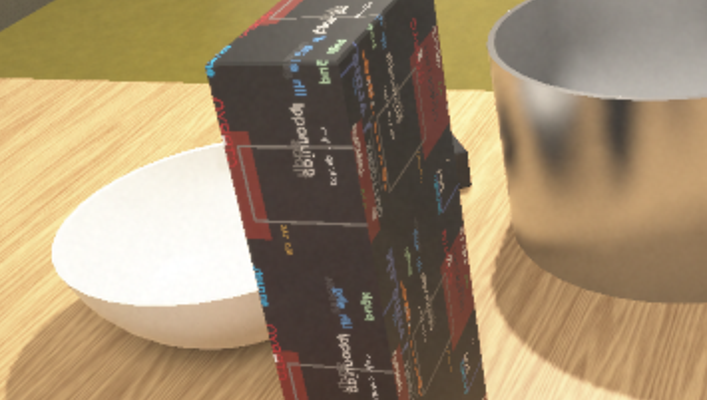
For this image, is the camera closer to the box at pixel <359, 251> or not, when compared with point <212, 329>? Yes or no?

Yes

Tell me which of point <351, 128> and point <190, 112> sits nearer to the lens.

point <351, 128>

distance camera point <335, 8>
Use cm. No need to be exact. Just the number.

33

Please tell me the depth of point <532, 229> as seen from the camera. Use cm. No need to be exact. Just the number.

52

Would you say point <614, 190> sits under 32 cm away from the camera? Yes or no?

No

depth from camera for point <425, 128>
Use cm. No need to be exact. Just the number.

36

